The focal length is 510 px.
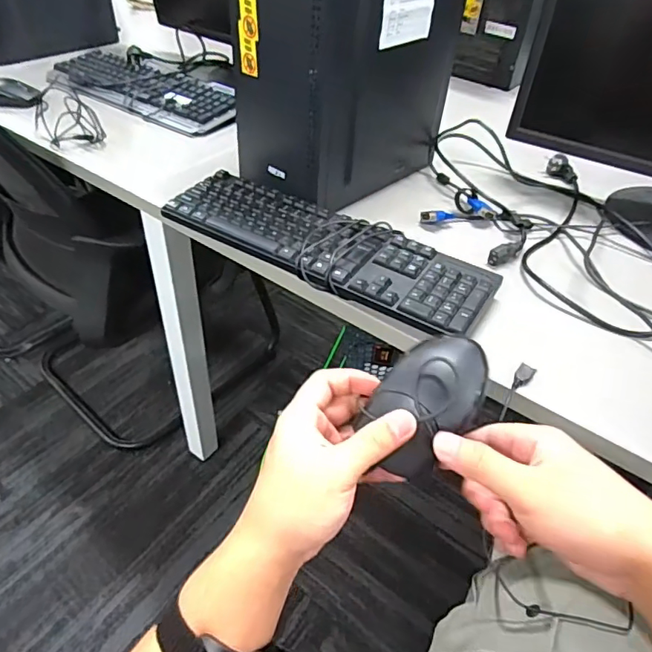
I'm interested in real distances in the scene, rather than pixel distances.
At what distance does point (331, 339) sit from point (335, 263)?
0.941 meters

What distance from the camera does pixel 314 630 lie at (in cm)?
102.7

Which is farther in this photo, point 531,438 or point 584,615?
point 584,615

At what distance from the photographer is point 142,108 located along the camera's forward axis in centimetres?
92.2

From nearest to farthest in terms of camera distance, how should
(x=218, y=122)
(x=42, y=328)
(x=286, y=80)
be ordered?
(x=286, y=80)
(x=218, y=122)
(x=42, y=328)

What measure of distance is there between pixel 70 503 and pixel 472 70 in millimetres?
1346

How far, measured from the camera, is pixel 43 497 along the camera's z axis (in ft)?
3.858

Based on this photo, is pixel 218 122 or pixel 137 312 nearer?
pixel 218 122

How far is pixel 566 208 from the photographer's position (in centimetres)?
76.8

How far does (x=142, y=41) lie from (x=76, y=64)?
50.8 centimetres

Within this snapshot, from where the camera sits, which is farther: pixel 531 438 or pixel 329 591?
pixel 329 591

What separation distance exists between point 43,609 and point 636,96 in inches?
58.07

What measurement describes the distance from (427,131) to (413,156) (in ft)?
0.138

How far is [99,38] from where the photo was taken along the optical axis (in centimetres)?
120.9

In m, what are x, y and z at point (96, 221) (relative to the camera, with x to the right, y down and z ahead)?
(-0.401, -0.183, 0.894)

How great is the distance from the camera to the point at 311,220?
2.150 feet

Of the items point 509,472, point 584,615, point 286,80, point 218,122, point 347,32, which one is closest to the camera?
point 509,472

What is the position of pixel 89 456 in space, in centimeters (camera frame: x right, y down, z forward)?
(-58.1, 32.0, 125.6)

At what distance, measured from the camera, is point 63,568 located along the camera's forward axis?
1.067 m

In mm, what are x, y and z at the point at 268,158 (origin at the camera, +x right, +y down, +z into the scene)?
(-81, -237, 722)

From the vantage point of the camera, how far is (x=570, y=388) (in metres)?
0.519

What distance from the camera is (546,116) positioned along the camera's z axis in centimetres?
104.8
